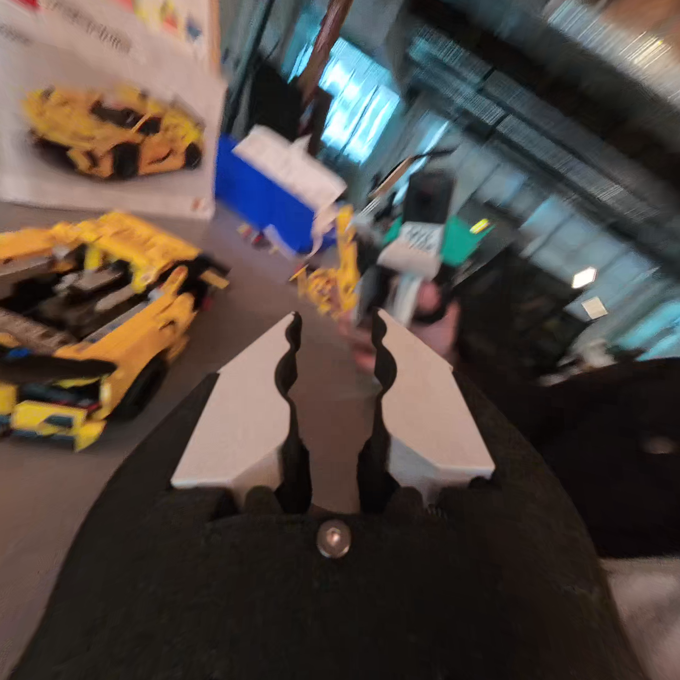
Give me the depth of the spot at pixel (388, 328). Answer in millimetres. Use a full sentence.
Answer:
Measured from the camera, the spot at pixel (388, 328) is 117 mm away.
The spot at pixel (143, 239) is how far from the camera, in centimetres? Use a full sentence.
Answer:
From the viewpoint of this photo, the spot at pixel (143, 239) is 21.5 cm away.
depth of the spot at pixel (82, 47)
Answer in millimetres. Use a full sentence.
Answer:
The distance between the lens and the spot at pixel (82, 47) is 265 mm.
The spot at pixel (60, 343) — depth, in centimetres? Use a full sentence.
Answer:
Measured from the camera, the spot at pixel (60, 343) is 14.7 cm away.
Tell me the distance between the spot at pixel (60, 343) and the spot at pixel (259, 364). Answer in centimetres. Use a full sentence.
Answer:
The spot at pixel (60, 343) and the spot at pixel (259, 364) sit about 12.7 cm from each other.
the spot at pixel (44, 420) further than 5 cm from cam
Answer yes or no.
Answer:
yes
